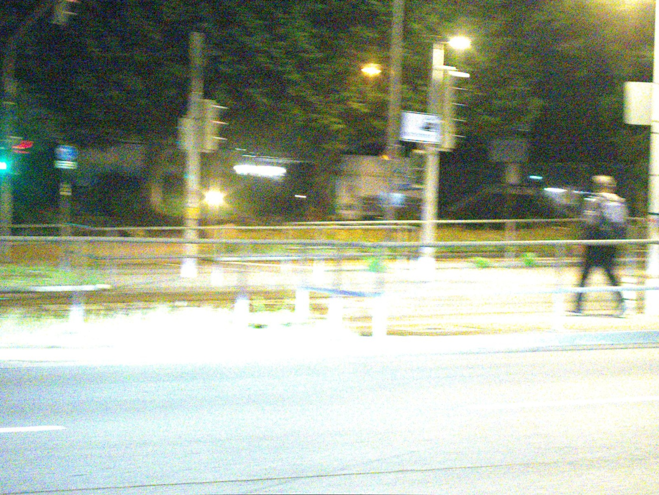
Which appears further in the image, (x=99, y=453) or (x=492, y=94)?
(x=492, y=94)

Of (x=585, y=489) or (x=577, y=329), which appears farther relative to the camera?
(x=577, y=329)

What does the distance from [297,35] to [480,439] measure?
33.9 meters

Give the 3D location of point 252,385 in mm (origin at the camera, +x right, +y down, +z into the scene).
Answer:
(-599, 1062, 10949)

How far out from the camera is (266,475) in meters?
7.81

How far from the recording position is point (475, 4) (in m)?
43.7

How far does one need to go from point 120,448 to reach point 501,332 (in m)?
6.31

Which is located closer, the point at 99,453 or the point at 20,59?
the point at 99,453

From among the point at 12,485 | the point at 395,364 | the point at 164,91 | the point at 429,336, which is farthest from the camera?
the point at 164,91

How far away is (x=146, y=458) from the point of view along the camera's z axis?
321 inches

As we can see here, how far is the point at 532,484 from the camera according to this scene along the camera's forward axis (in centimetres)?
779

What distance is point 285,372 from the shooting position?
11715 millimetres

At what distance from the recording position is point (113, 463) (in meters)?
7.95

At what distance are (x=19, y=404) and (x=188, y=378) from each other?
5.71 feet

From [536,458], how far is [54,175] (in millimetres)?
40081

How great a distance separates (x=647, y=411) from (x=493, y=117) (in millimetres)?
35748

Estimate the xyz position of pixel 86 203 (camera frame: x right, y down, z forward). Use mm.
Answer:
(-8920, -1607, 51581)

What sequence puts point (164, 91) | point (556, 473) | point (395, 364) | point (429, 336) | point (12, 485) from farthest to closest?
point (164, 91) > point (429, 336) > point (395, 364) > point (556, 473) > point (12, 485)

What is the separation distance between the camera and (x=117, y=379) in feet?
37.0

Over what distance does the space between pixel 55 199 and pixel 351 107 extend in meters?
11.3

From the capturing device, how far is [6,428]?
9.01 metres

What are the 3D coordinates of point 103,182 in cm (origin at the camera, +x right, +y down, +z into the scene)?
(-837, -240, 5204)

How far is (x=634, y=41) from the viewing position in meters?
40.6
